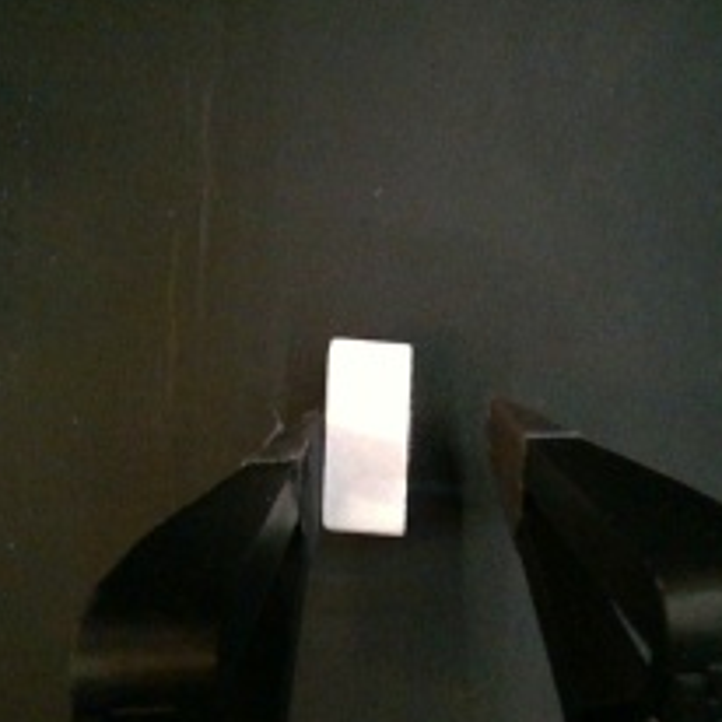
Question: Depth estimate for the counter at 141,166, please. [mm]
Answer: The depth is 185mm.

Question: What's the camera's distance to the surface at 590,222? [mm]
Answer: The surface at 590,222 sits about 182mm away.

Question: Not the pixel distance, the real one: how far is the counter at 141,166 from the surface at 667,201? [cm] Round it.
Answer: Approximately 18cm.

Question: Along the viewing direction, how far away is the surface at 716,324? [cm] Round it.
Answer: About 18cm from the camera.

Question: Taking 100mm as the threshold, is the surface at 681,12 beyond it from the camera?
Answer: Yep

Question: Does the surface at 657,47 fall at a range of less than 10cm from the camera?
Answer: Nope

